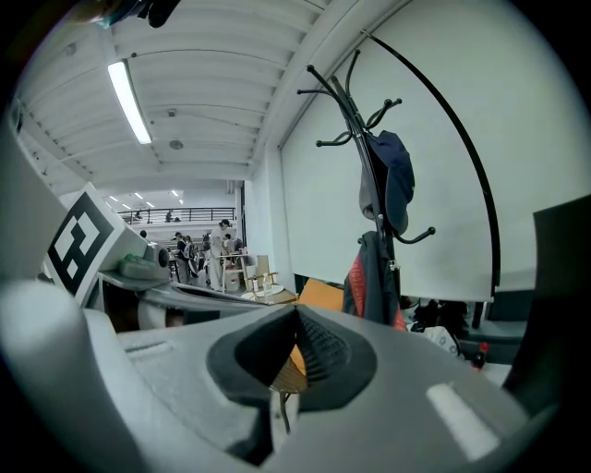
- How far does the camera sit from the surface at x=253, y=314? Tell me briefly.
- It's 8.5 cm away.
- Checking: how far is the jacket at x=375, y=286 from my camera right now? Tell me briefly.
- The camera is 19.8 cm from the jacket at x=375, y=286.
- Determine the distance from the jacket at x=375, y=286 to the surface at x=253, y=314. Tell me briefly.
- It comes to 19.3 cm.
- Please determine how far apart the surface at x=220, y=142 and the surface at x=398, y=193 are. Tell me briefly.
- That's roughly 272.6 cm.
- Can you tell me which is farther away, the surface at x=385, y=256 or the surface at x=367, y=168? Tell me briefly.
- The surface at x=367, y=168 lies farther out.
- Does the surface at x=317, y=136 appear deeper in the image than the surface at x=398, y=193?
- Yes.
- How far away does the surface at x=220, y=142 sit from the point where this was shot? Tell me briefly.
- Depth: 194.8 cm.
